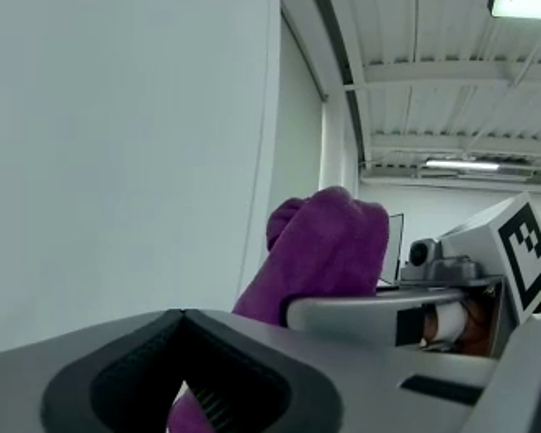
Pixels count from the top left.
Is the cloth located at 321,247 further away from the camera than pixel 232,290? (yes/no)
no
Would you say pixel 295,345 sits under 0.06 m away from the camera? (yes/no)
no
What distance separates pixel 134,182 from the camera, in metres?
0.281 m
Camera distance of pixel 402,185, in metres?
4.931 m
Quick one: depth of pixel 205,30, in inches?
14.9 in
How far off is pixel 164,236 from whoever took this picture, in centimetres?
34.3 cm
